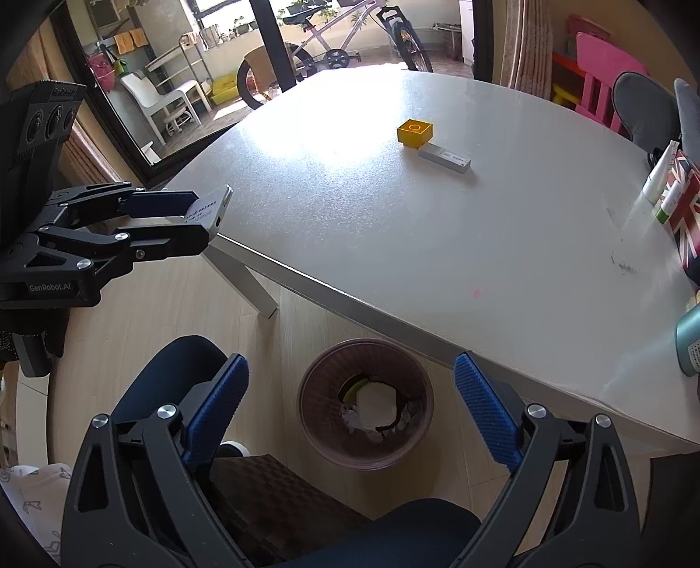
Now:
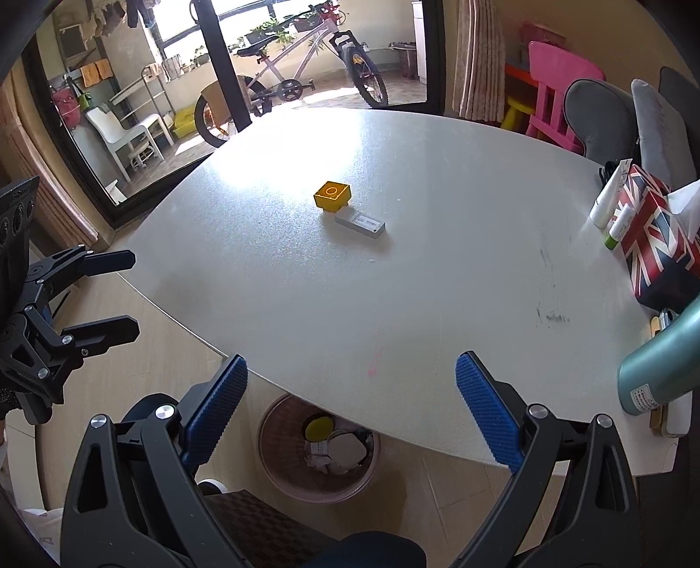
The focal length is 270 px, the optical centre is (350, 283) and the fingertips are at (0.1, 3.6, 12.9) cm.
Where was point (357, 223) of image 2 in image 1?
[444, 157]
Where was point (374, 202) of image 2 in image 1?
[455, 144]
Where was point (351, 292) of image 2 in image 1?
[446, 217]
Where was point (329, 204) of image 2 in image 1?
[412, 139]
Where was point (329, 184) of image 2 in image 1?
[411, 122]
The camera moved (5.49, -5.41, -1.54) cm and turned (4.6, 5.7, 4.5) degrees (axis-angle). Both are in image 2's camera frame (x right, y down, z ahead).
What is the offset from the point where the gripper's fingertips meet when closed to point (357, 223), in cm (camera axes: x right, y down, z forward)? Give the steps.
Same point in image 1: (444, 157)
Lens distortion: too large to triangulate
Estimated depth ~ 28.2 cm
Right of the camera = (x - centre x) * depth / focal length = (357 - 350) * 28.2 / 270 = 0.7 cm
Down from the camera = (y - centre y) * depth / focal length = (223 - 283) * 28.2 / 270 = -6.3 cm
From the fingertips = (right, down, depth) - fingertips = (0.7, -6.3, 28.2) - (0.1, 3.6, 12.9) = (0.6, -9.9, 15.3) cm
If I closed now, would that point be between the fingertips? no
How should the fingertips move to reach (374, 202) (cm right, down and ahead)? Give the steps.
Same point in image 1: (455, 144)
Lens distortion: too large to triangulate
Estimated depth ~ 31.2 cm
Right of the camera ~ 2.9 cm
Down from the camera ~ -9.6 cm
From the fingertips = (right, down, depth) - fingertips = (2.9, -9.6, 31.2) - (0.1, 3.6, 12.9) = (2.8, -13.2, 18.3) cm
If I closed now, would that point be between the fingertips? no
